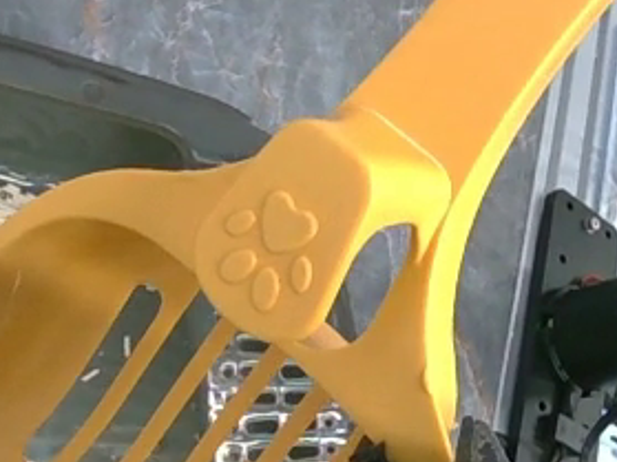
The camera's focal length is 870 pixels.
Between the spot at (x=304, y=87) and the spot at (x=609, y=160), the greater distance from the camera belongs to the spot at (x=609, y=160).
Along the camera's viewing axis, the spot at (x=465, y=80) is 12.2 cm out.
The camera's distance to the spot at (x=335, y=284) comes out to 10.7 cm.
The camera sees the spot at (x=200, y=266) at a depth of 11.6 cm.
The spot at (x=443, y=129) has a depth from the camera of 12.1 cm.
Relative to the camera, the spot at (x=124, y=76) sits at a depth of 31.6 cm.
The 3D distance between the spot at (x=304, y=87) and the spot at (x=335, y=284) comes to 37.1 cm.
